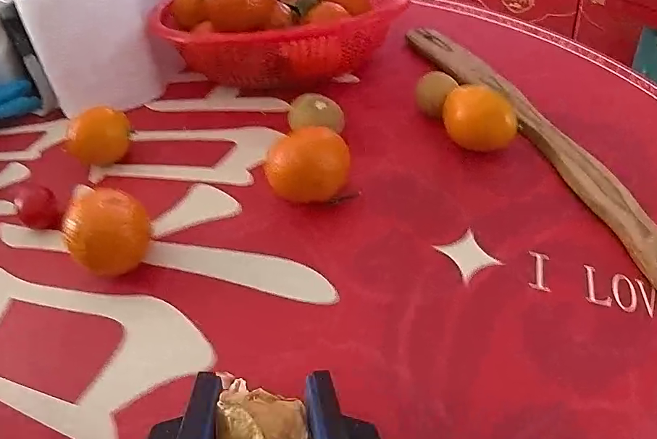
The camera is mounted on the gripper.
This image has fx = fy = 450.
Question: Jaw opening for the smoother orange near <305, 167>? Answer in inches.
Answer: About 1.4 in

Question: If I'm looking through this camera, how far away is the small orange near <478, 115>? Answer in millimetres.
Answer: About 186 mm

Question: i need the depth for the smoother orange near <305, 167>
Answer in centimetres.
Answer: About 17.4 cm

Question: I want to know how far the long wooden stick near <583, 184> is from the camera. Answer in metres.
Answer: About 0.172 m

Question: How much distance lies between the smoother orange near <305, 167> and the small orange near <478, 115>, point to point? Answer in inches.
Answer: About 3.6 in

